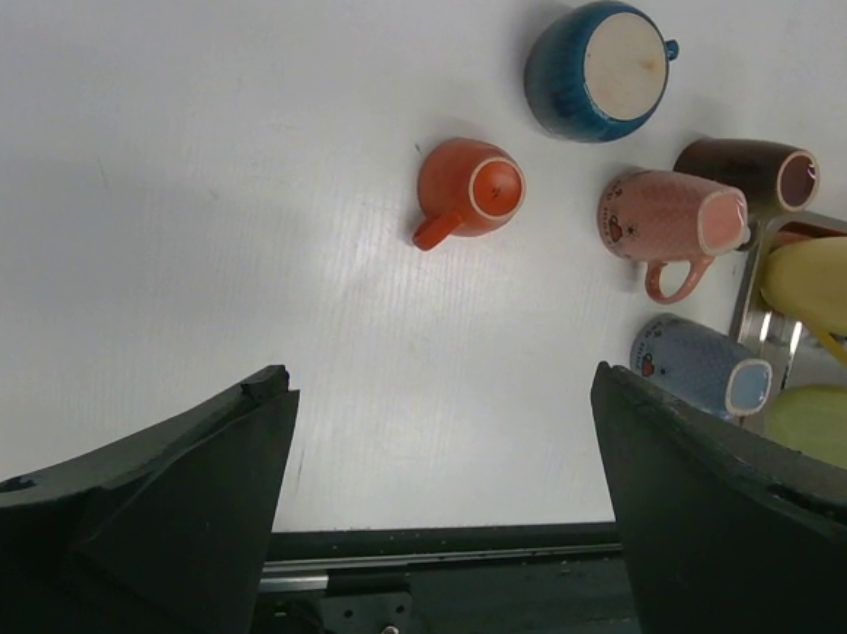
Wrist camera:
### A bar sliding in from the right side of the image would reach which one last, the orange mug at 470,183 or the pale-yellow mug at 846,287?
The orange mug.

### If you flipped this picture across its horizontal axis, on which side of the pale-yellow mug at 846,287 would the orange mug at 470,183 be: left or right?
Left.

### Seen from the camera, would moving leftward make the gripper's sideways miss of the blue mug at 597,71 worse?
Yes.

